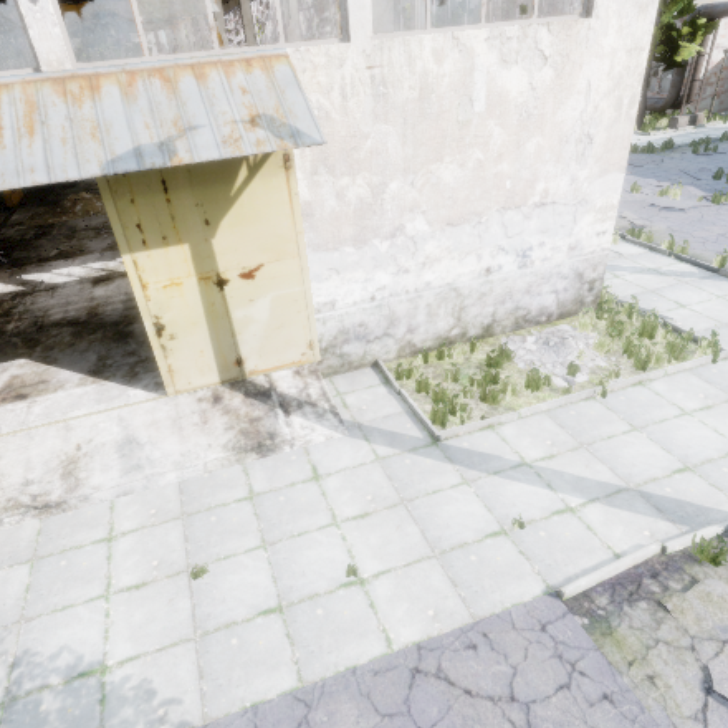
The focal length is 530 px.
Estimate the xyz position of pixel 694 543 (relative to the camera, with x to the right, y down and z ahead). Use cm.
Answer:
(394, 217, 629)

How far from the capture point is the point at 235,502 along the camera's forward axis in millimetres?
7570

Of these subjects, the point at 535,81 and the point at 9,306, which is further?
the point at 9,306

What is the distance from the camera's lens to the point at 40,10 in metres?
6.61

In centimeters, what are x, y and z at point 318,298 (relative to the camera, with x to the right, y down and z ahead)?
(-83, -113, 958)

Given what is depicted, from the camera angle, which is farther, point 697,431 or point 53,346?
point 53,346

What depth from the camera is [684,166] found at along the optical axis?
22.8 meters

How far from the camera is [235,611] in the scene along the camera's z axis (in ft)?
19.7

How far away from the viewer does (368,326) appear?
10.2 m

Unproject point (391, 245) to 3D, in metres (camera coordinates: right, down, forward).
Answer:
(0.47, -2.06, 9.61)

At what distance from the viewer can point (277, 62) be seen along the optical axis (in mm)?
7521

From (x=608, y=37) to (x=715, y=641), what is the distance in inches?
359

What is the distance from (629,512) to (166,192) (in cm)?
789

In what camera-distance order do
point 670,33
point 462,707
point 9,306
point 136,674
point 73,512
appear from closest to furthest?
1. point 462,707
2. point 136,674
3. point 73,512
4. point 9,306
5. point 670,33

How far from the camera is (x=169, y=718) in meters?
4.98

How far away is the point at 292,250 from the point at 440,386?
3605 millimetres

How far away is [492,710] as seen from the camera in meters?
4.90

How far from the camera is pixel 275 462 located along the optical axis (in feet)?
27.2

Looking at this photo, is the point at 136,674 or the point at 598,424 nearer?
the point at 136,674

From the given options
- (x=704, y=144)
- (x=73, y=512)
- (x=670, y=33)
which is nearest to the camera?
(x=73, y=512)

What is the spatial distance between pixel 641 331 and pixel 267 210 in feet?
25.0

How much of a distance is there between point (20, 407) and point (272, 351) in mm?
4681

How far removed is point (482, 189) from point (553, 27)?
8.29ft
